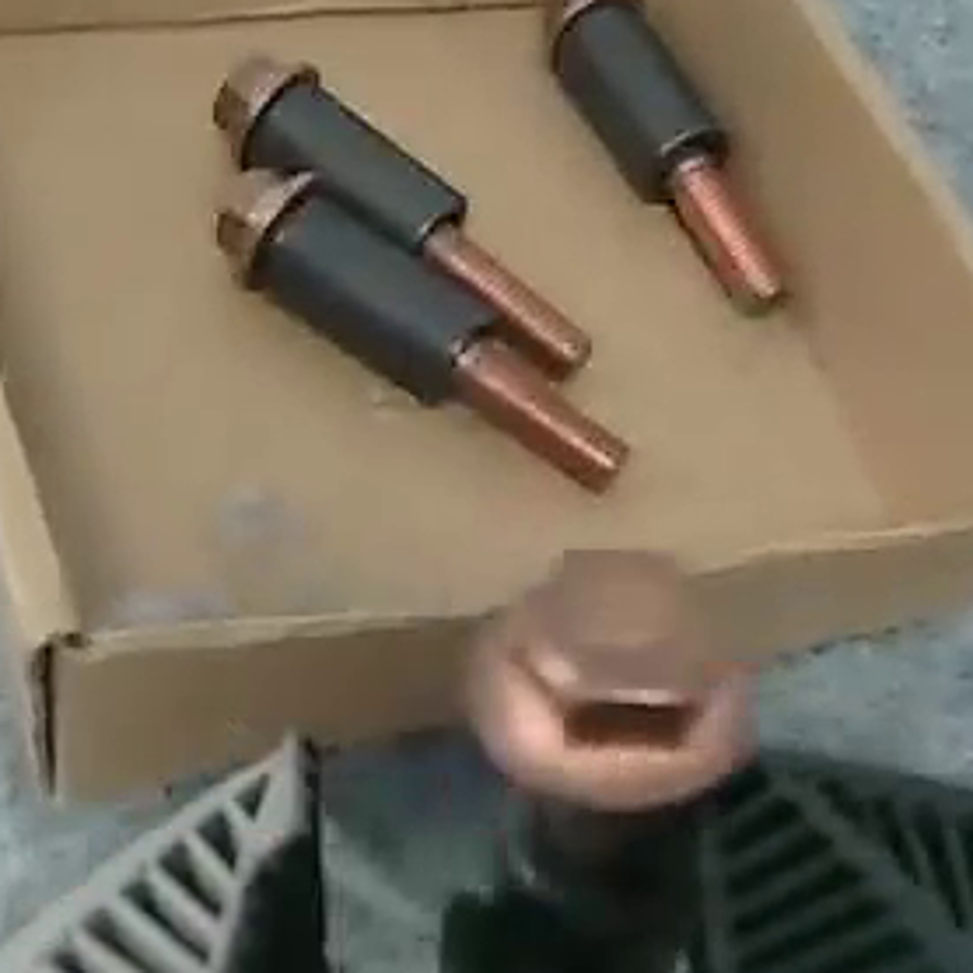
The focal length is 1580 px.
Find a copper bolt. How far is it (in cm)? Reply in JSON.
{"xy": [705, 201], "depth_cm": 26.4}
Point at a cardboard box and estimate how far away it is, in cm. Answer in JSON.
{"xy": [246, 544], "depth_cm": 22.9}
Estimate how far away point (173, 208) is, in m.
0.255
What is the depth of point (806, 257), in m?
0.264
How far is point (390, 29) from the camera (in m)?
0.282
